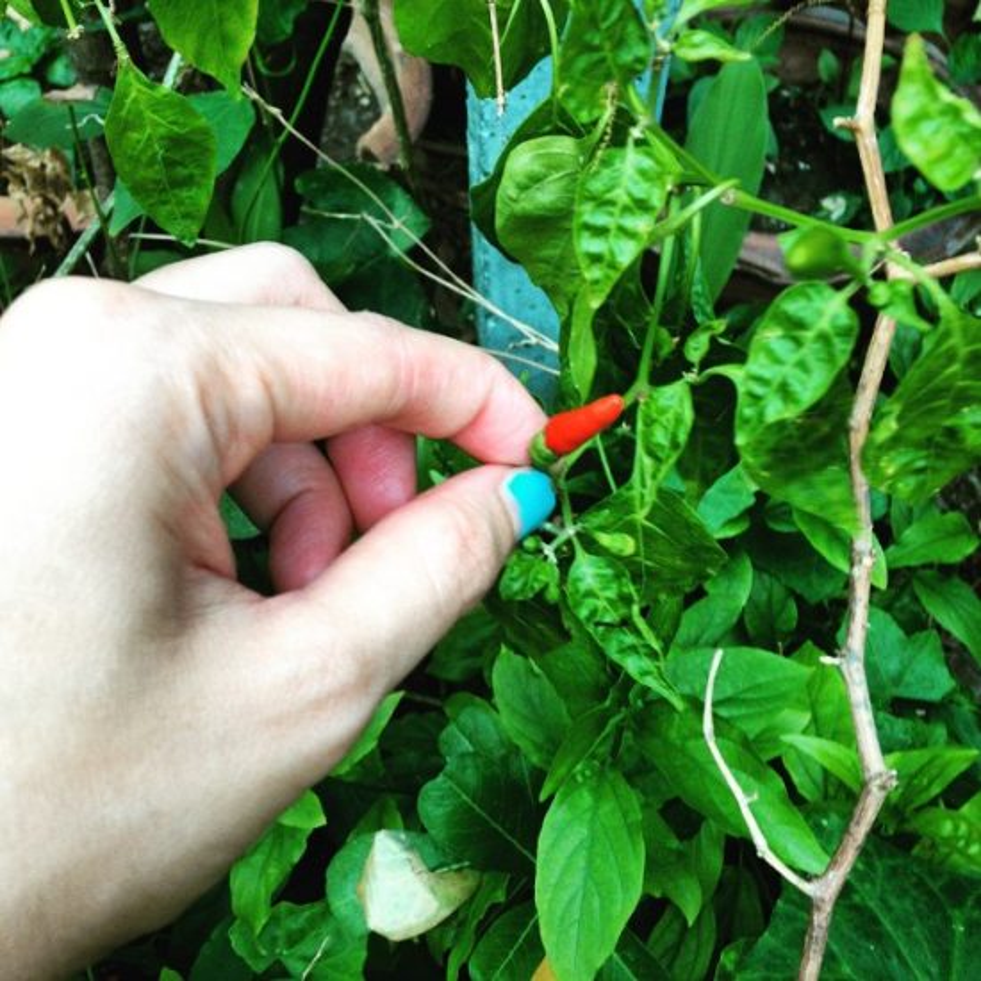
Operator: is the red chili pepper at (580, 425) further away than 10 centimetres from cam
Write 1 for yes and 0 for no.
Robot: 1
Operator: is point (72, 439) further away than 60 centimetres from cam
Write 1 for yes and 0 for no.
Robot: 0
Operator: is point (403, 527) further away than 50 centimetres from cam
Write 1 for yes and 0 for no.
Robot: 0
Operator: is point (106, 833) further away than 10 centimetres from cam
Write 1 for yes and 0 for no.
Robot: 1
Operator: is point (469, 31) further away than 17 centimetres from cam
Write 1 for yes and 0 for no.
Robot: 1
